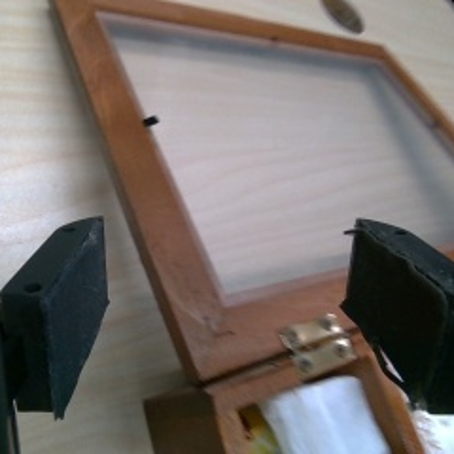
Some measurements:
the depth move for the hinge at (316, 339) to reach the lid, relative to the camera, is farther
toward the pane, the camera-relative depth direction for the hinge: farther
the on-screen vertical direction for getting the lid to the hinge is down
